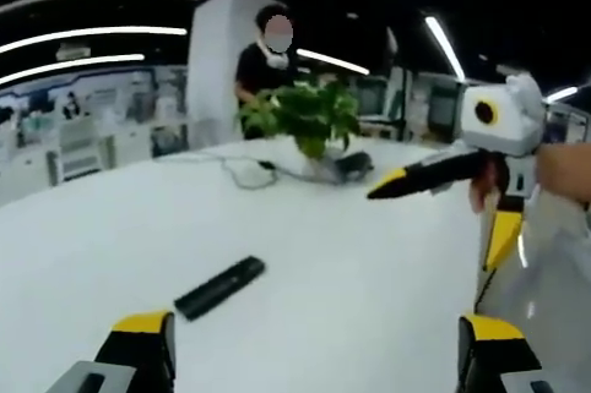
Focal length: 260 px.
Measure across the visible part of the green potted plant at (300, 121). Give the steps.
Physical size: about 34.6 cm
Opposite edges: (243, 124), (357, 119)
Size in pixels = sqrt((357 - 243)^2 + (124 - 119)^2) = 114 px
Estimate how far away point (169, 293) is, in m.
0.299
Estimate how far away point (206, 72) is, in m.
2.770
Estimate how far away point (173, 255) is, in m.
0.383
